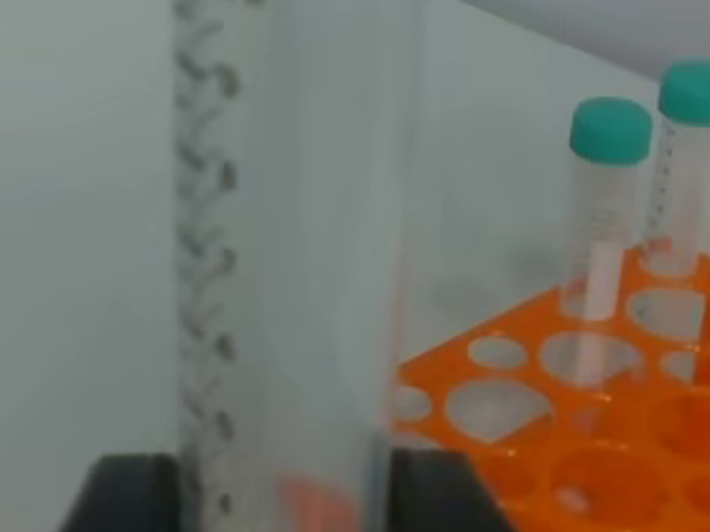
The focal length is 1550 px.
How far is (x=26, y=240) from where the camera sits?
543 millimetres

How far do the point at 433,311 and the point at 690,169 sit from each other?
0.371ft

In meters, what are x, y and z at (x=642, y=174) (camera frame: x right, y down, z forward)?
(0.080, -0.026, 0.443)

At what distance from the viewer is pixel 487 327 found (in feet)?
1.477

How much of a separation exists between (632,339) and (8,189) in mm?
249

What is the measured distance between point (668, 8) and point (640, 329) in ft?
0.849

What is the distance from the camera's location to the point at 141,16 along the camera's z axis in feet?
2.310

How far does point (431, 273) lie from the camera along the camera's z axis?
21.42 inches

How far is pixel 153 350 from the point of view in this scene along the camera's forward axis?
49.7 cm

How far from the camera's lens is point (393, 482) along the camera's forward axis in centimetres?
11.2

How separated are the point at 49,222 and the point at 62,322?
6.2 cm

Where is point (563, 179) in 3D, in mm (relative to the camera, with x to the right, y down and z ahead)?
(80, -34, 606)

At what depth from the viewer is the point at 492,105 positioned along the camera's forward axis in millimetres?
653

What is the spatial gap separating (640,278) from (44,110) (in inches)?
10.85

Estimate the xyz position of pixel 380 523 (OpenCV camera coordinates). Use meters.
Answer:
(0.002, 0.018, 0.109)

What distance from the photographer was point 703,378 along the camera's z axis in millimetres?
438

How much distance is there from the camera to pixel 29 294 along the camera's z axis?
20.36 inches
